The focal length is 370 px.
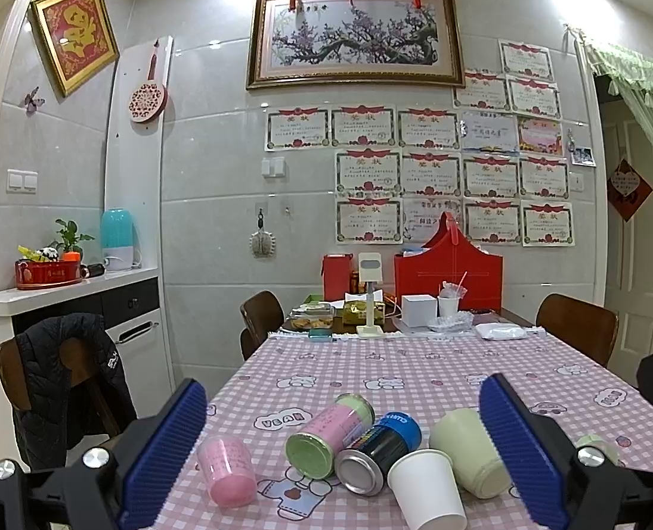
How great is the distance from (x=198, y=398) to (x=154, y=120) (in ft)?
5.84

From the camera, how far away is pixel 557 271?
4.707 feet

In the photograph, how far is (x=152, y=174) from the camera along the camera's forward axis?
1.55 m

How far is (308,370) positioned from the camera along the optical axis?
0.76 m

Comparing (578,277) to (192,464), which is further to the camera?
(578,277)

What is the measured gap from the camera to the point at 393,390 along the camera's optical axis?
2.119 ft

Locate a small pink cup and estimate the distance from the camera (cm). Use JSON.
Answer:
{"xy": [225, 471], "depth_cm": 33.3}

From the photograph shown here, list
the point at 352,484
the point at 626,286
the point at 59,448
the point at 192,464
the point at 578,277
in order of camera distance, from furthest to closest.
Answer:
the point at 626,286 > the point at 578,277 > the point at 59,448 > the point at 192,464 > the point at 352,484

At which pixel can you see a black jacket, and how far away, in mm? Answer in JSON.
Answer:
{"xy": [62, 375], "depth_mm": 777}

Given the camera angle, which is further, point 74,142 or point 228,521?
point 74,142

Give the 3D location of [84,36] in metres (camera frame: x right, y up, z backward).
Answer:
(-1.158, 1.096, -1.207)

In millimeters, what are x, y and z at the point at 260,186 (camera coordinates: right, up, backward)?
(-281, 336, -1537)

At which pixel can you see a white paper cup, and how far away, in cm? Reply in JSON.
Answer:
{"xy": [427, 495], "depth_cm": 28.4}

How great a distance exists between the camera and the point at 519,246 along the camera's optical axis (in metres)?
1.45

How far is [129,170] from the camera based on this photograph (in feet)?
5.11

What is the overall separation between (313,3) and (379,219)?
3.588ft

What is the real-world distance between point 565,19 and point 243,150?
181.4cm

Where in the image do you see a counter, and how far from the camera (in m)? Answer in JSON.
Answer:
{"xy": [64, 293], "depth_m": 0.973}

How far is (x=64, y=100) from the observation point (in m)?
1.20

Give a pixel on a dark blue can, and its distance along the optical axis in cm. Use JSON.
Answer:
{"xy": [379, 454], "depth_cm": 35.8}

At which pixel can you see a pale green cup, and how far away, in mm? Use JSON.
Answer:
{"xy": [469, 452], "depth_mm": 340}

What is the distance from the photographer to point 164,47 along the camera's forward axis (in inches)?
58.53

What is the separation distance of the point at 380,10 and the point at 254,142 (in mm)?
863
